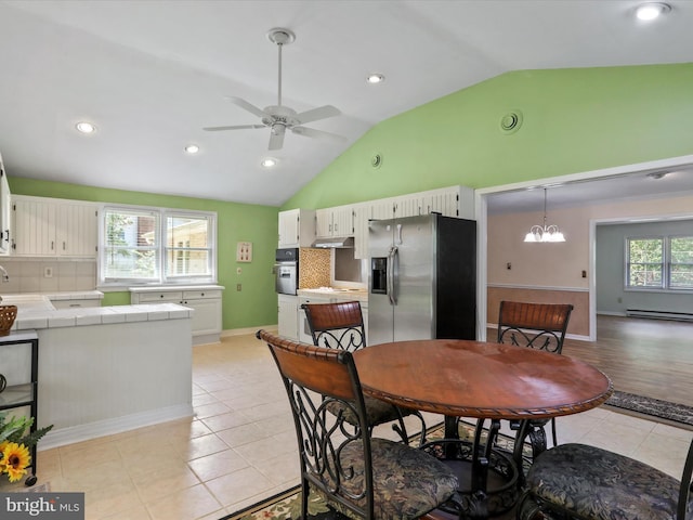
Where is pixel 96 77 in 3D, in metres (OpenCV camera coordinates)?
(-2.34, -1.71, 3.59)

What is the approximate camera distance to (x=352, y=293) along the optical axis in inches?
202

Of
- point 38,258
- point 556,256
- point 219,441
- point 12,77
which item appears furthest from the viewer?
point 556,256

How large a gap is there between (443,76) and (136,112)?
128 inches

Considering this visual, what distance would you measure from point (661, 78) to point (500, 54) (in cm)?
120

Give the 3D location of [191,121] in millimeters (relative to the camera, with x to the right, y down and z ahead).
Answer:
(-1789, -1589, 4414)

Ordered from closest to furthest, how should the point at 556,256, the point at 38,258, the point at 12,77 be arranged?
the point at 12,77
the point at 38,258
the point at 556,256

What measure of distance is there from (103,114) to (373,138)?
10.5ft

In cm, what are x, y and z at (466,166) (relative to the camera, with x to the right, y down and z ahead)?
(131, -102, 420)

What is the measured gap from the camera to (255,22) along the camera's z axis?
2.90 m

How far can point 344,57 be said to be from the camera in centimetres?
342

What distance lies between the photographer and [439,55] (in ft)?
11.2

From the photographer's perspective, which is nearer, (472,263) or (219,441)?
(219,441)

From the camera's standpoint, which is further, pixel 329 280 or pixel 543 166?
pixel 329 280

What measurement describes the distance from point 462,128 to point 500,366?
3191 mm

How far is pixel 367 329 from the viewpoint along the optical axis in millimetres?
4309

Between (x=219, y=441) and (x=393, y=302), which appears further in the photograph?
(x=393, y=302)

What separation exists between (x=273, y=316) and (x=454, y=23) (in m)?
5.58

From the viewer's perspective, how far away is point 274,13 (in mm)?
2812

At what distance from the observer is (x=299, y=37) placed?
310 cm

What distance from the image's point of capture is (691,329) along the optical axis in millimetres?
7566

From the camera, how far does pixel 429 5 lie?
8.63 ft

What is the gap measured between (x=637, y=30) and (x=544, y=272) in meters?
5.34
